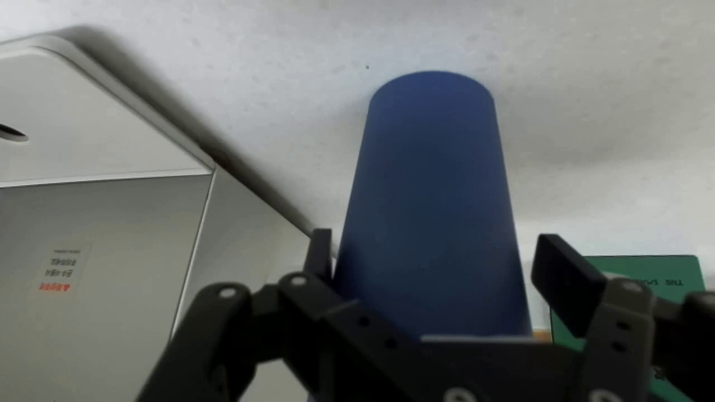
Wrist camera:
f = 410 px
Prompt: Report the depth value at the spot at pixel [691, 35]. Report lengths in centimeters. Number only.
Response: 14.3

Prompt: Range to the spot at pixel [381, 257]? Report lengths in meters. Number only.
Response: 0.133

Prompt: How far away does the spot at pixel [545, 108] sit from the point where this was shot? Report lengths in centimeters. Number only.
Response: 18.5

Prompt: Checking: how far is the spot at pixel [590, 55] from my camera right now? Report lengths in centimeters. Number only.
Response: 15.5

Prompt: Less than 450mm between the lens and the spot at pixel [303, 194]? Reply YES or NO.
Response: YES

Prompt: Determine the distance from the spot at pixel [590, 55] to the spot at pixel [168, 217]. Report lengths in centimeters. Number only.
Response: 21.7

